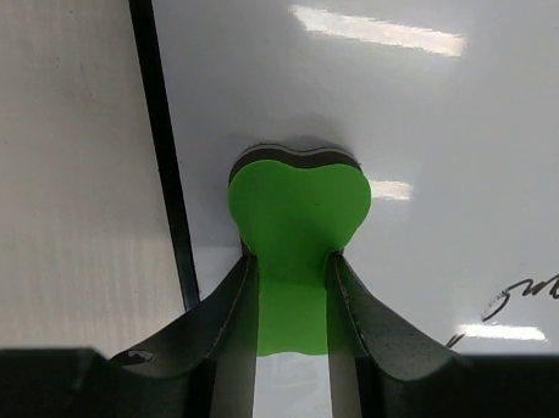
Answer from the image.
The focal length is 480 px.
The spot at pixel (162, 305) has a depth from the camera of 17.1 cm.
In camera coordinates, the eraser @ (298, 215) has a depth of 14.0 cm.
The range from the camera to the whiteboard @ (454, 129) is 14.9 cm.
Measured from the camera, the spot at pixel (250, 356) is 11.3 cm away.
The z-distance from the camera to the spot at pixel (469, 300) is 18.2 cm.
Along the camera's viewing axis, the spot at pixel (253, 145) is 14.6 cm out.
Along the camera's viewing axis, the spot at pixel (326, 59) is 13.6 cm out.
